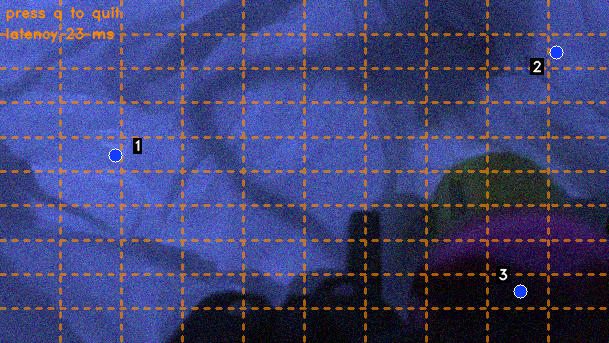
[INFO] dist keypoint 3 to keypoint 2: 6.8 cm
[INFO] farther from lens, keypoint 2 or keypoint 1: Keypoint 1
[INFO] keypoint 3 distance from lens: 13.2 cm
